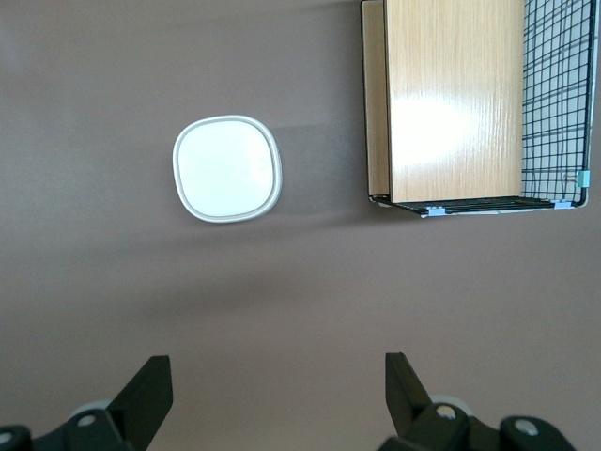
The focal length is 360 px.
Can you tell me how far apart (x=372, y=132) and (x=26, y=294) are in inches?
24.77

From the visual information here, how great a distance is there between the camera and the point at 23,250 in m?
0.593

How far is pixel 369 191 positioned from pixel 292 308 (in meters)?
0.233

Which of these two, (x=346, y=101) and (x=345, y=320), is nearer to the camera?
(x=346, y=101)

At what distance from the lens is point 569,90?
13.69 inches

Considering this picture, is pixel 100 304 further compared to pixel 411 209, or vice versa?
pixel 100 304

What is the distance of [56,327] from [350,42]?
67.4 cm

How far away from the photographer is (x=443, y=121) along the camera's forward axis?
16.37 inches

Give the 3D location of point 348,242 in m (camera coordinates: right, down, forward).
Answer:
(0.073, 0.027, 0.596)

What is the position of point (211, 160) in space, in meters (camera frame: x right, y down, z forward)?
(-0.114, -0.081, 0.442)

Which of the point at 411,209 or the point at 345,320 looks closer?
the point at 411,209

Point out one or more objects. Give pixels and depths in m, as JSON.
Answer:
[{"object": "trash can", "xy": [227, 169], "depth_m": 0.445}]

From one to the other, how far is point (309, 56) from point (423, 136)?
247 millimetres

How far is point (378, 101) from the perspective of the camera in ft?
1.796

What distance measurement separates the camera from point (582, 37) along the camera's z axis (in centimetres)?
33.0

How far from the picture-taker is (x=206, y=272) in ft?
1.969

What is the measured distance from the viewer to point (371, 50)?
538 mm

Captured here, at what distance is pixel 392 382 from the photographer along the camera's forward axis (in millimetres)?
124
